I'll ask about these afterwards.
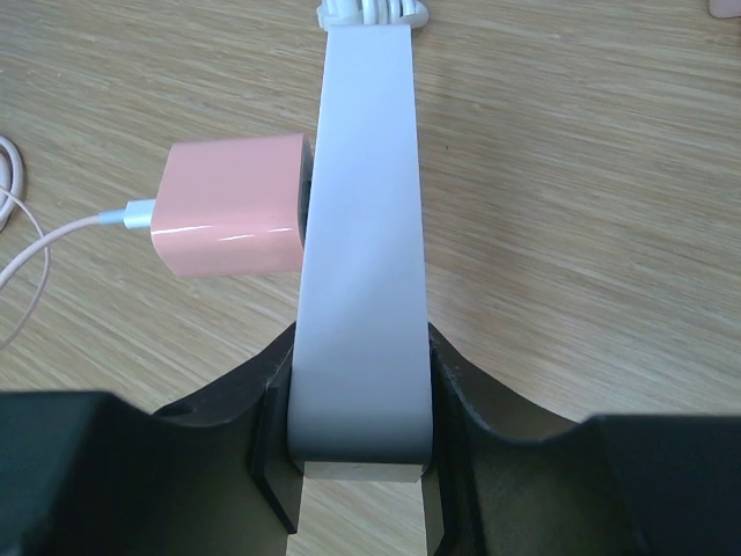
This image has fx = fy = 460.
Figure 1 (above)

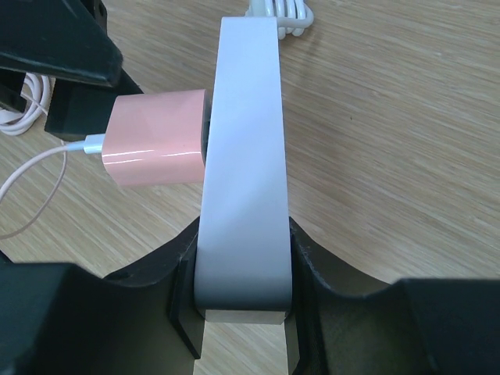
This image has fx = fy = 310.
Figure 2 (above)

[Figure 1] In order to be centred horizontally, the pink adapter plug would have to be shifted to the right.
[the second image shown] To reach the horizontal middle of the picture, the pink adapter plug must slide right.
